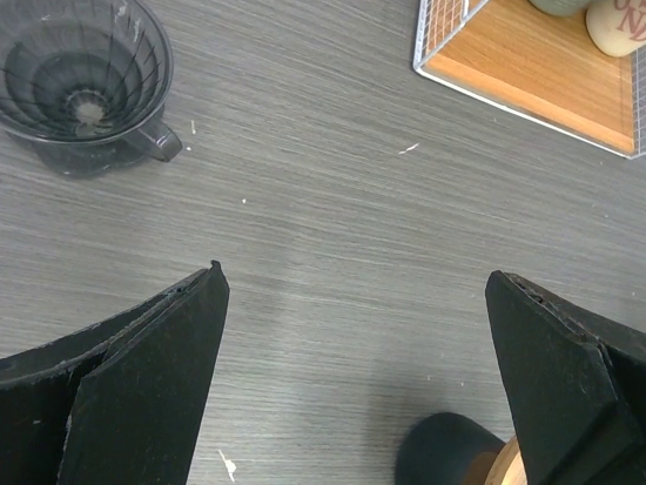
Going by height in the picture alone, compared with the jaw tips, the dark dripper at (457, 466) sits lower.
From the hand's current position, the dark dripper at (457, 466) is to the right.
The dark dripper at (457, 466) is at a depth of 12.3 in.
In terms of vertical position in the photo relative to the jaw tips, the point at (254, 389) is further down.
